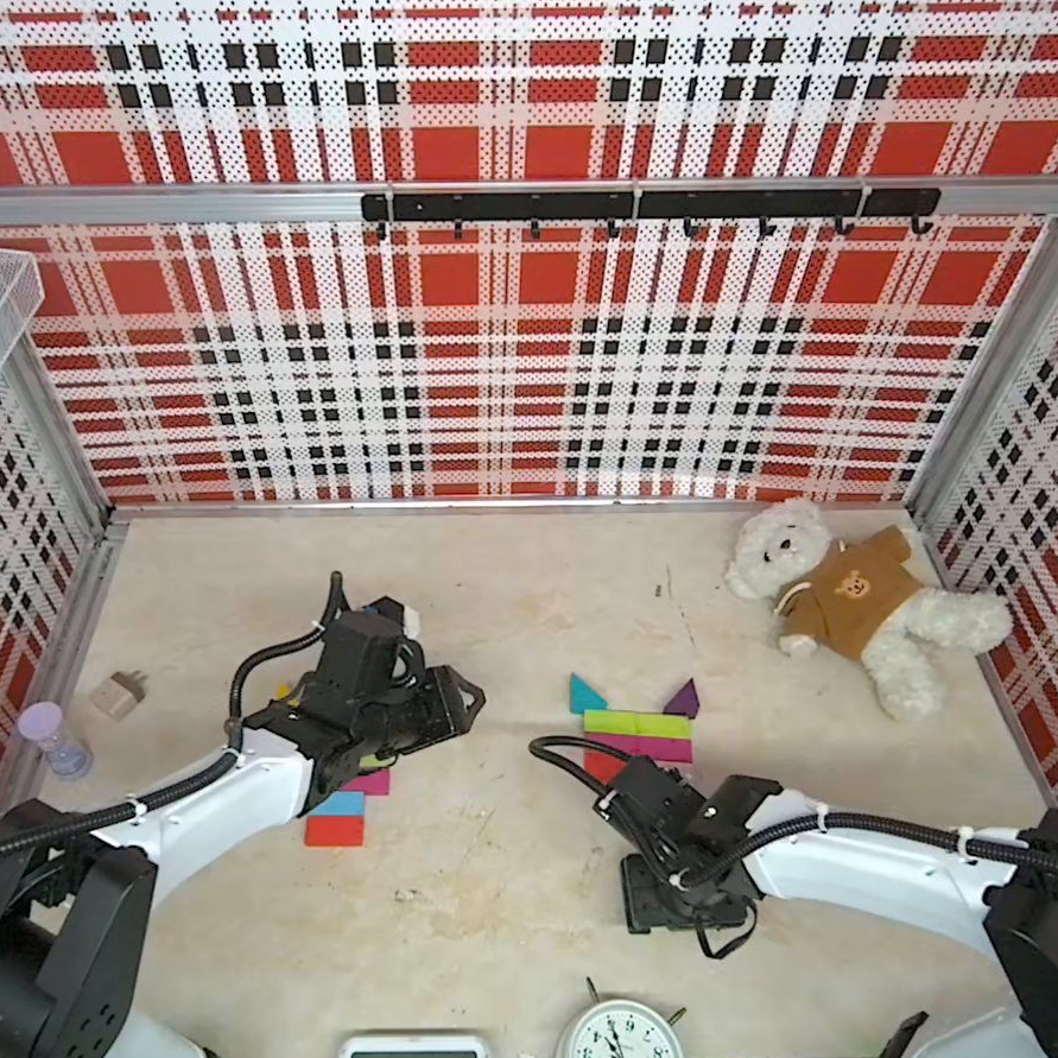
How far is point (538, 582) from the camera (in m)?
1.15
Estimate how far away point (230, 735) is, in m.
0.61
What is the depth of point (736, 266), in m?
1.00
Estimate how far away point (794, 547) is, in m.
1.06
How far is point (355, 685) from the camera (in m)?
0.70
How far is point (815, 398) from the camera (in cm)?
115.6
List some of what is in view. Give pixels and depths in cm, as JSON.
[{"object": "red block", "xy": [318, 831], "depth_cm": 92.8}, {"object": "small brown white object", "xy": [119, 695], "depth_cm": 101.3}, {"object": "black hook rail", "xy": [379, 210], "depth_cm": 89.9}]
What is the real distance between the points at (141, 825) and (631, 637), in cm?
70.8
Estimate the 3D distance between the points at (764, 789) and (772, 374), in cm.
67.4
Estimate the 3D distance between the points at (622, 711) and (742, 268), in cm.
53.2
